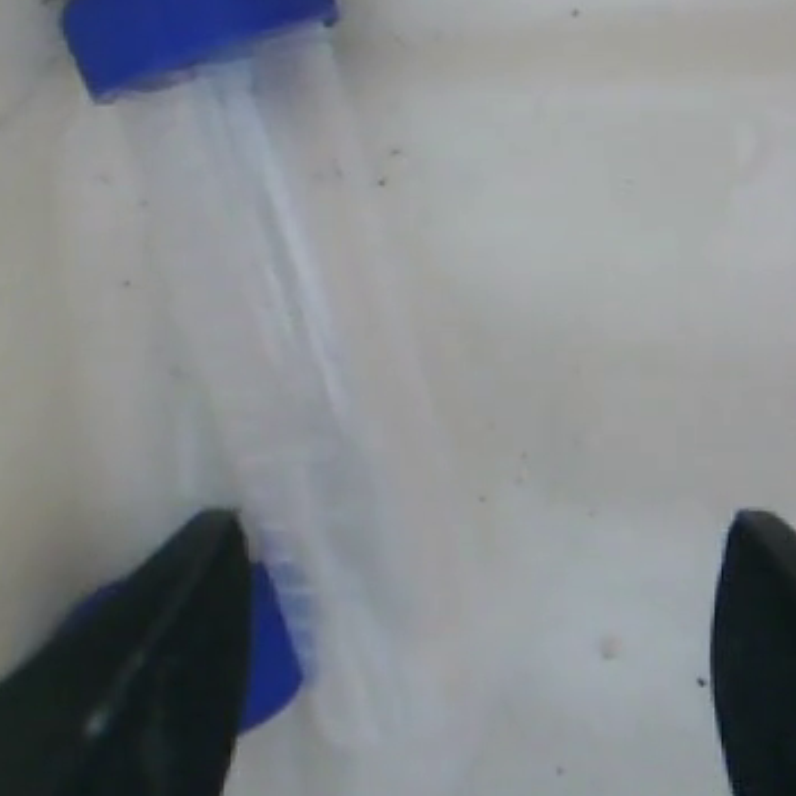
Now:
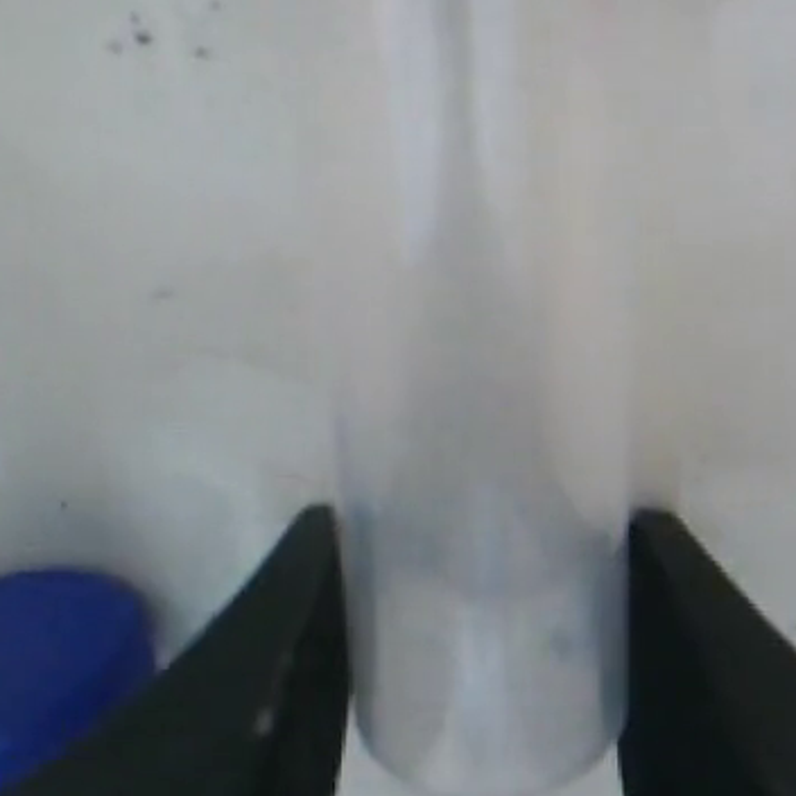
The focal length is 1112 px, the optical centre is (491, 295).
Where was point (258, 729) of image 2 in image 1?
on the gripper
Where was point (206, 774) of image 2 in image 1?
on the gripper
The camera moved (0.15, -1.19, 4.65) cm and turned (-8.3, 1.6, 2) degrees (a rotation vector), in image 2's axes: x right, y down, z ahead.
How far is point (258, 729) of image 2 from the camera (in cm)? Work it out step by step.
Same point in image 1: it moves with the camera, so can't triangulate
Depth ≈ 7.4 cm
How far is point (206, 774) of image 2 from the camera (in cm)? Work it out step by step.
Same point in image 1: it moves with the camera, so can't triangulate
Depth ≈ 6.9 cm
